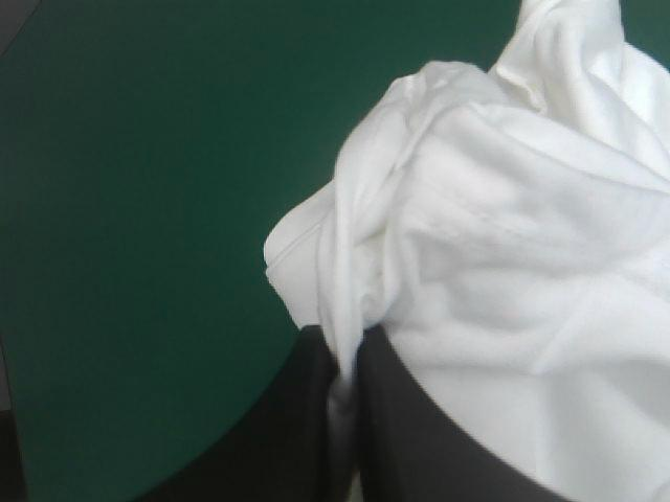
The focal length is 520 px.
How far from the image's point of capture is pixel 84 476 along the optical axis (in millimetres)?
310

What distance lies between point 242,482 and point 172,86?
0.312 meters

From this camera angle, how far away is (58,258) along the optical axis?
367 mm

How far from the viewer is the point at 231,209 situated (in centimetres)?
28.4

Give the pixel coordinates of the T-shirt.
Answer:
(513, 241)

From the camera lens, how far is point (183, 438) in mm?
273

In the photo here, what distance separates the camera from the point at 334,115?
258 mm

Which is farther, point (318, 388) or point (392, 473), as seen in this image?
point (318, 388)

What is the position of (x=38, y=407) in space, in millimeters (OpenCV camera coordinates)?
(-197, 121, 347)

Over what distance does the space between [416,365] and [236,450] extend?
0.068 m

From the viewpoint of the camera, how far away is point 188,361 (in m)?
0.281

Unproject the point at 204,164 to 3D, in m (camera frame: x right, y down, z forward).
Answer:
(-0.076, -0.036, 0.303)

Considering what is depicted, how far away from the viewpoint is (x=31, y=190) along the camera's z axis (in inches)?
15.84

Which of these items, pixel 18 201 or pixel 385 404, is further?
pixel 18 201

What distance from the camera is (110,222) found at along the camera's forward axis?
342mm

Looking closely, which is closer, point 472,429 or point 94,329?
point 472,429

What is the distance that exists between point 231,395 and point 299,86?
16.3 centimetres

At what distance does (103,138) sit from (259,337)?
201mm
